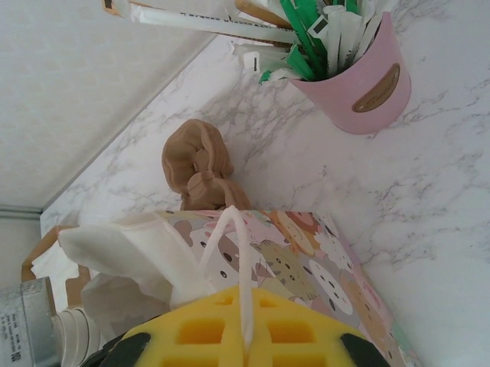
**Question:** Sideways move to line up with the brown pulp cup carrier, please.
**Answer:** From here, 0.08 m to the left.

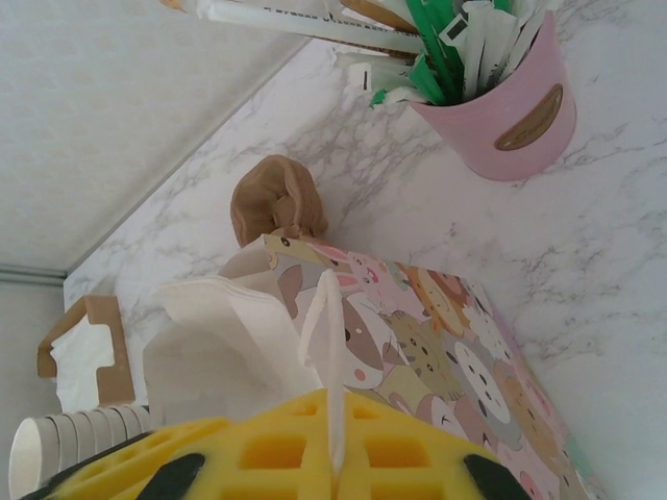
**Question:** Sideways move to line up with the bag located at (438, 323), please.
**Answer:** From here, 0.06 m to the right.

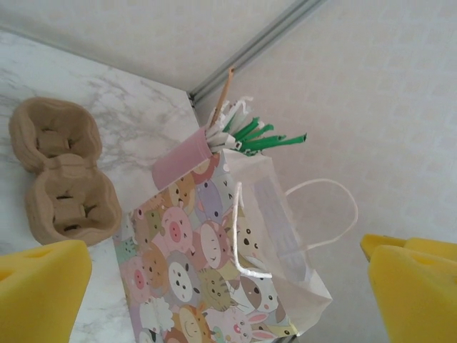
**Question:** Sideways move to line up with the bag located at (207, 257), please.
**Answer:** From here, 0.03 m to the left.

